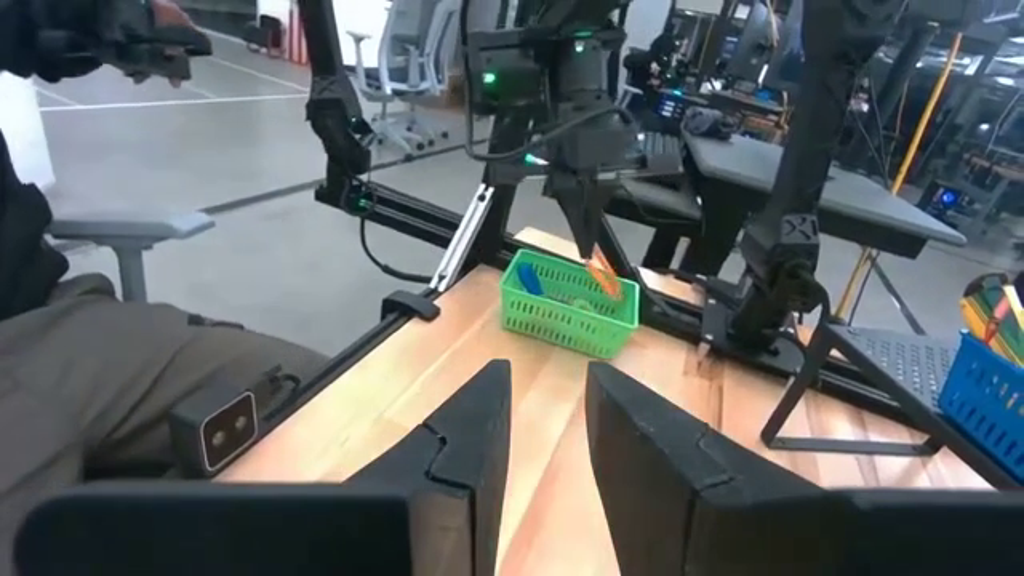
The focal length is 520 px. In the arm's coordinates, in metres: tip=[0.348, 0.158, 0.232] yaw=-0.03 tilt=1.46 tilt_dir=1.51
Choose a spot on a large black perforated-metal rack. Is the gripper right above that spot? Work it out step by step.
Large black perforated-metal rack: pixel (901, 360)
Where the gripper would land: below the image
Gap right in the image ≈ 0.332 m
Gap up in the image ≈ 0.249 m
Image right, in the arm's axes = (cos(yaw), sin(yaw)) = (cos(-0.03), sin(-0.03)) = (1.000, -0.030)
Image up, in the arm's axes = (-sin(yaw), cos(yaw)) = (0.030, 1.000)
Move = gap right · image right + gap up · image up = 0.332 · (1.000, -0.030) + 0.249 · (0.030, 1.000) = (0.339, 0.239) m
Goal = tip + move = (0.348, 0.158) + (0.339, 0.239) = (0.687, 0.397) m
Distance to move = √(0.339² + 0.239²) = 0.415 m
Lined up (within 0.02 m)? 0.415 ≥ 0.02, so no
